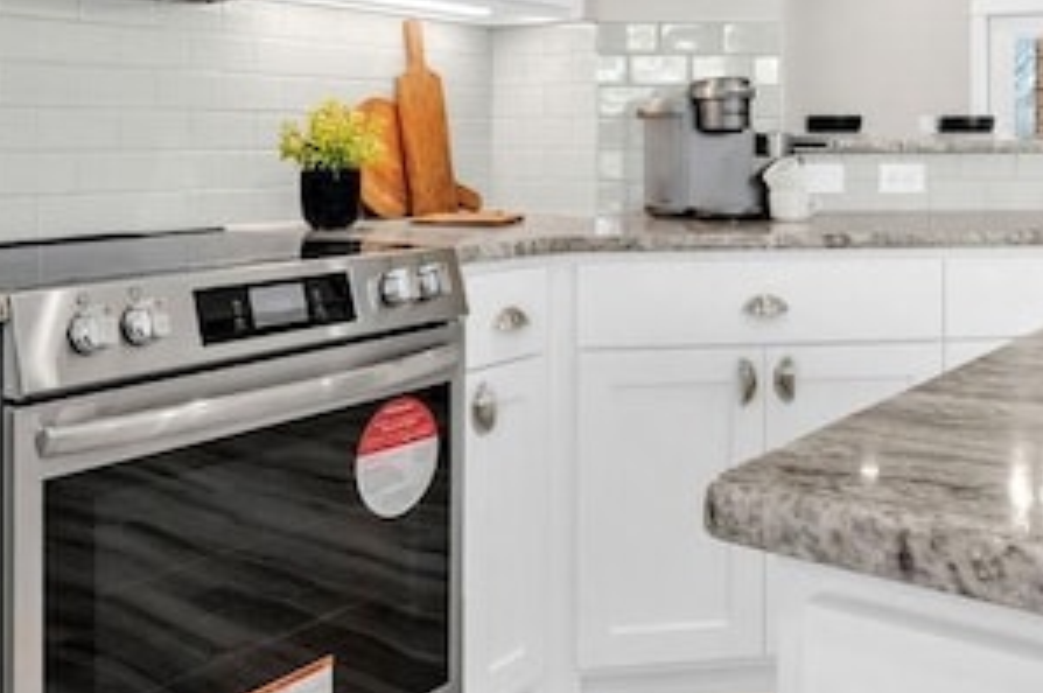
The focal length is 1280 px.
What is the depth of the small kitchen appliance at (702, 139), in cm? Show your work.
Edges: (702, 78), (702, 219)
Physical size ≈ 32.6 cm
Apparent size = 219 − 78 = 141 px
Depth = focal length × physical size ÷ apparent size = 1280 × 32.6 ÷ 141 = 295.9 cm
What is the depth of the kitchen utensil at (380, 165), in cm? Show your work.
Edges: (375, 95), (386, 219)
Physical size ≈ 27.1 cm
Apparent size = √((386 − 375)² + (219 − 95)²) = 124 px
Depth = focal length × physical size ÷ apparent size = 1280 × 27.1 ÷ 124 = 279.7 cm
